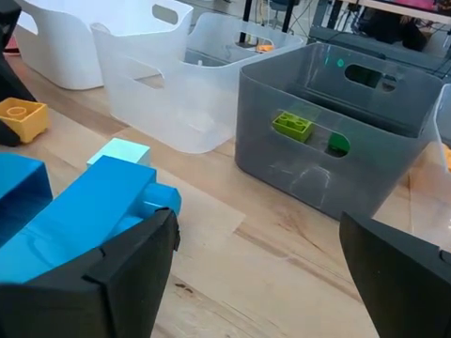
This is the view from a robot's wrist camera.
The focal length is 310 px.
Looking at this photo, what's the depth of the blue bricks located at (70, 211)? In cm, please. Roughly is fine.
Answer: The depth is 16 centimeters.
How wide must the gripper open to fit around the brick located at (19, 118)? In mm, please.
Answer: About 39 millimeters.
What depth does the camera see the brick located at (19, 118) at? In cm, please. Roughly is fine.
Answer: I'd estimate 24 centimeters.
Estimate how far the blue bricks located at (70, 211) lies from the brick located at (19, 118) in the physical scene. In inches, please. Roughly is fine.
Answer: Roughly 5 inches in a straight line.
